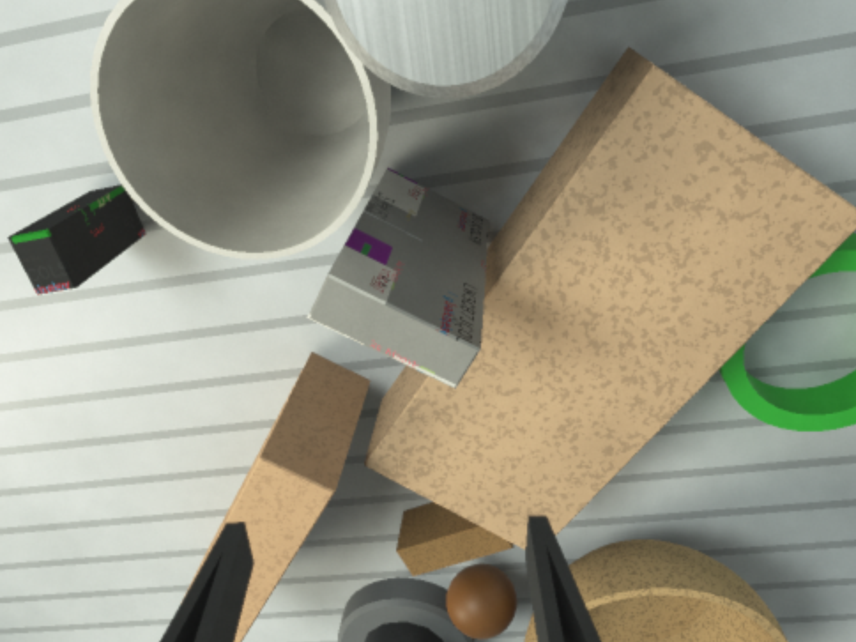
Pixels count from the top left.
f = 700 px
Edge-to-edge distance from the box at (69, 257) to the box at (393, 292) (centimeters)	12
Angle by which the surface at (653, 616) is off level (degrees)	0
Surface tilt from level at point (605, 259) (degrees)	0
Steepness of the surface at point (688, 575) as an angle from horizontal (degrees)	85
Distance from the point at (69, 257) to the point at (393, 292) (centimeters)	16
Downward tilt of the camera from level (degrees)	62
